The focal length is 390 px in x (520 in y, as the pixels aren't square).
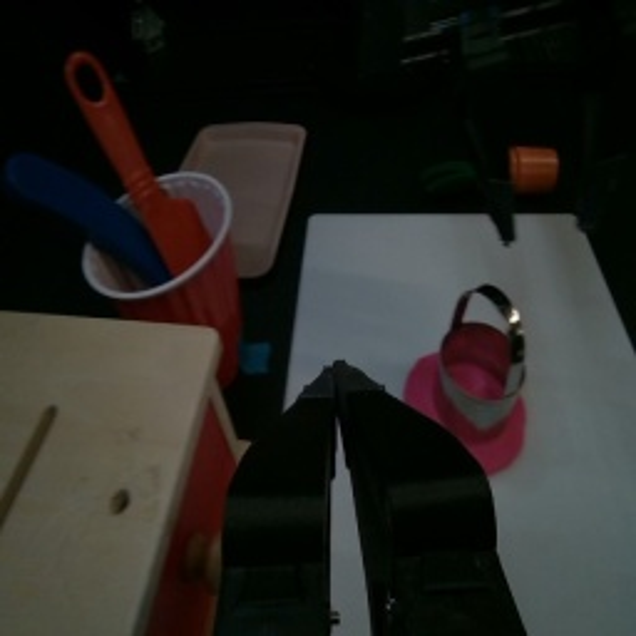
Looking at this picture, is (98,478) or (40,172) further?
(40,172)

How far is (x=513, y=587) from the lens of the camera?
0.23 m

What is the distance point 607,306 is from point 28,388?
419 millimetres

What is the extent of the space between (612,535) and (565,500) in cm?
2.8

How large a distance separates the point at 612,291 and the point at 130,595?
394 millimetres

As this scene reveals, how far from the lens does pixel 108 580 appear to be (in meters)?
0.15

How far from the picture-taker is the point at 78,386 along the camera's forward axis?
0.19 metres

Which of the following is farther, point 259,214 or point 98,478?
point 259,214

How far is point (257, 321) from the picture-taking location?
34.9 cm

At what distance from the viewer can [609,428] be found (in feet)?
0.90

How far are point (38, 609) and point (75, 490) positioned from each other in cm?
3.4

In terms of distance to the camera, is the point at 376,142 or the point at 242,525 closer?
the point at 242,525

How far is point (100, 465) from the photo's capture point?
16.9 cm

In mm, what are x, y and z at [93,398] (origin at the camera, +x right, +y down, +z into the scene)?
(-110, 27, 186)

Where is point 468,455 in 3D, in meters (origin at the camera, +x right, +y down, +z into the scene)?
(0.030, 0.020, 0.079)

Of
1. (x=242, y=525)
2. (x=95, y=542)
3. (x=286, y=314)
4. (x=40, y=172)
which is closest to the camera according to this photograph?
(x=242, y=525)

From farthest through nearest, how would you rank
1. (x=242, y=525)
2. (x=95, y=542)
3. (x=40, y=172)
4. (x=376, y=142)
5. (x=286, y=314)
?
(x=376, y=142) > (x=286, y=314) > (x=40, y=172) > (x=95, y=542) > (x=242, y=525)

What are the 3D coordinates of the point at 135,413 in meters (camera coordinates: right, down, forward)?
(-0.087, 0.032, 0.182)

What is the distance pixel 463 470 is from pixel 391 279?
293mm

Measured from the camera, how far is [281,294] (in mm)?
364

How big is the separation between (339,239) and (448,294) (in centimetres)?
11.5

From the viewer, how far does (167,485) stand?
16.4cm

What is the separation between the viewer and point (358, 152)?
473 mm
